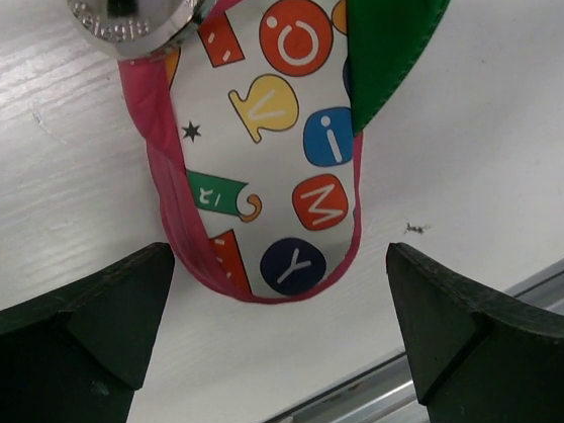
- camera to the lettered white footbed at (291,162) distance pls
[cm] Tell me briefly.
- The camera is separated from the lettered white footbed at (291,162) by 14.8cm.
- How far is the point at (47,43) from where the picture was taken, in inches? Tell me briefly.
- Looking through the camera, the point at (47,43) is about 5.8in away.
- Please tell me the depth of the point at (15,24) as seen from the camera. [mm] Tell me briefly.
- The point at (15,24) has a depth from the camera of 142mm.
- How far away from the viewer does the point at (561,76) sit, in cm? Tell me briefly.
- Relative to the camera, the point at (561,76) sits at a depth of 21.0cm.
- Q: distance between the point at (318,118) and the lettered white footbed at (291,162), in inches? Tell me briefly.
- Straight-line distance, the point at (318,118) to the lettered white footbed at (291,162): 0.7in.
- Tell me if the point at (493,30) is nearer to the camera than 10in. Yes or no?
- Yes.
